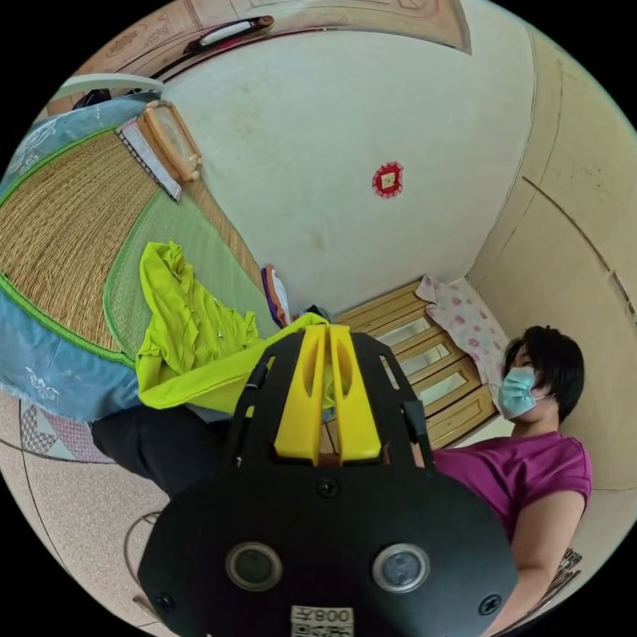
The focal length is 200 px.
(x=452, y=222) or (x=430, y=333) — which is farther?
(x=430, y=333)

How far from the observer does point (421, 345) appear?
275.1 centimetres

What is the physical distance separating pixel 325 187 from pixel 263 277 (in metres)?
1.001

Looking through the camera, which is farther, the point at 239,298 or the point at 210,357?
the point at 239,298

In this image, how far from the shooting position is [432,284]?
2.887m

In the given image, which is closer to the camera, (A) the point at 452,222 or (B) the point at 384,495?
(B) the point at 384,495

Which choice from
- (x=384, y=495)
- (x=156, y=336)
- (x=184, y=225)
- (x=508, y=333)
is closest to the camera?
(x=384, y=495)

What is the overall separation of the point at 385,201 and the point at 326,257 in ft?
2.854

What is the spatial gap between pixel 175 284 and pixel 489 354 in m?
3.290

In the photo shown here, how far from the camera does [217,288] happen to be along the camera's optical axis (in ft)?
3.179

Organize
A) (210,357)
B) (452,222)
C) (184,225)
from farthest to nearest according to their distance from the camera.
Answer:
(452,222) > (184,225) > (210,357)

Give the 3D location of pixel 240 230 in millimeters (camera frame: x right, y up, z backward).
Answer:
(-684, 768, -1640)

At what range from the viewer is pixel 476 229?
2411 millimetres

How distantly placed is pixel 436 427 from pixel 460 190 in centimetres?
301.0

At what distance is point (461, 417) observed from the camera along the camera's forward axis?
2.141 metres

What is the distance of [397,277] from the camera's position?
2.941m

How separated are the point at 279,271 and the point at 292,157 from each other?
1.180m

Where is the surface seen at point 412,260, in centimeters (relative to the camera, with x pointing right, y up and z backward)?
(132.5, 84.6, -266.4)

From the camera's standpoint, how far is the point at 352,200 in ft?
5.530

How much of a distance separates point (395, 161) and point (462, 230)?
5.583 ft

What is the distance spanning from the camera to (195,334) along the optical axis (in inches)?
23.19

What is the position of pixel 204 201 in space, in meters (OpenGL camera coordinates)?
(-0.751, 0.778, -1.110)

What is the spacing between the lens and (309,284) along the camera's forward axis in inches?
98.48
